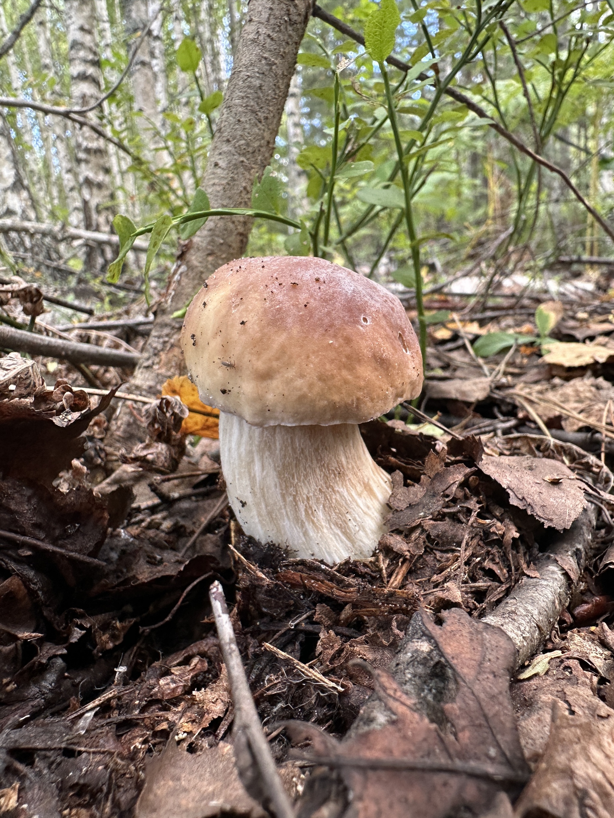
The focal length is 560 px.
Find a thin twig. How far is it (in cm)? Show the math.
Location: (421, 766)
Opposite edges: (302, 758), (526, 776)
Apparent size = sqrt((526 - 302)^2 + (776 - 758)^2) = 225 px
Real size: about 4.2 cm
Distance from the camera = focal length * real size / apparent size = 560 * 4.2 / 225 = 10.5 cm
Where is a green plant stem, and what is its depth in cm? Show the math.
Location: (408, 219)
Opposite edges: (381, 62), (426, 364)
Apparent size = sqrt((426 - 381)^2 + (364 - 62)^2) = 305 px
Real size: about 12.8 cm
Distance from the camera = focal length * real size / apparent size = 560 * 12.8 / 305 = 23.5 cm
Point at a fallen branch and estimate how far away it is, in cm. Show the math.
Location: (544, 590)
Opposite edges: (518, 665), (595, 509)
Apparent size = sqrt((595 - 518)^2 + (665 - 509)^2) = 174 px
Real size: about 5.0 cm
Distance from the camera = focal length * real size / apparent size = 560 * 5.0 / 174 = 16.1 cm
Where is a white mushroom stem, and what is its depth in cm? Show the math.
Location: (305, 488)
Opposite edges: (219, 443), (385, 528)
Apparent size = sqrt((385 - 219)^2 + (528 - 443)^2) = 186 px
Real size: about 6.3 cm
Distance from the camera = focal length * real size / apparent size = 560 * 6.3 / 186 = 19.0 cm
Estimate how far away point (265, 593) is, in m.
0.17
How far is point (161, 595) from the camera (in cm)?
18.6
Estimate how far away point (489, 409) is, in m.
0.30
